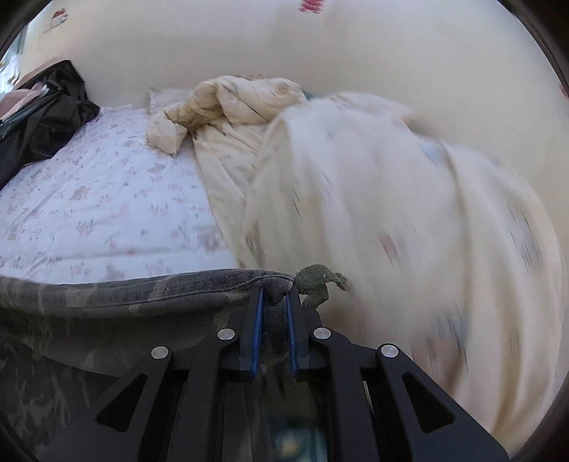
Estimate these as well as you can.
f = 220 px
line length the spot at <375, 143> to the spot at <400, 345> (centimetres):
18
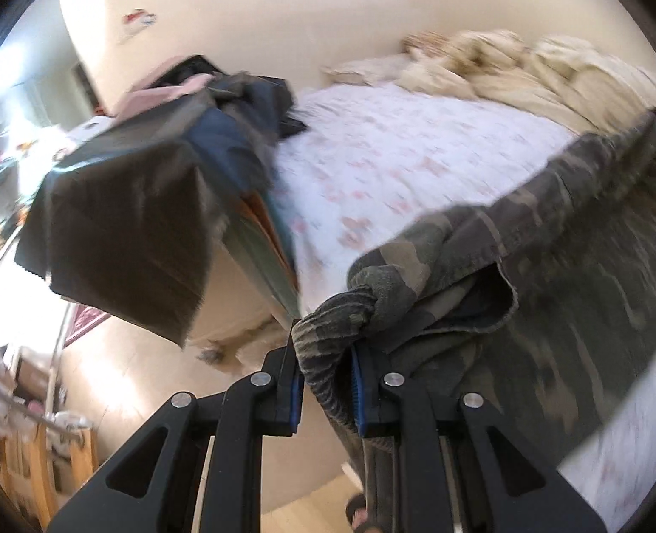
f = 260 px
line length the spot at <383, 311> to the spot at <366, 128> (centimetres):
70
